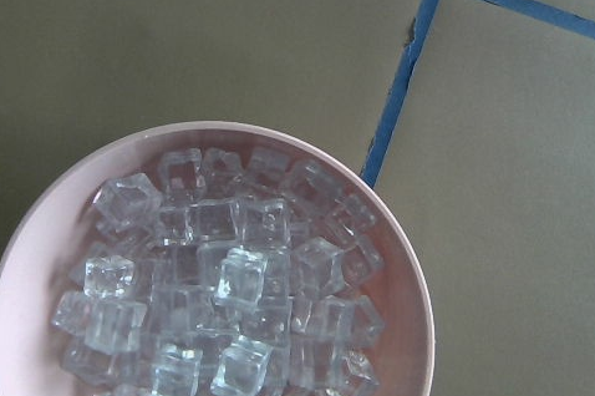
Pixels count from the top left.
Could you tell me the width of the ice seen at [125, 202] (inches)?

~1.2 in

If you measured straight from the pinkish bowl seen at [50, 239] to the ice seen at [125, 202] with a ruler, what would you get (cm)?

~3.9 cm

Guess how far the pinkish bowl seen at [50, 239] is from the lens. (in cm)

~28.2 cm

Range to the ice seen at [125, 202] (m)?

~0.298 m

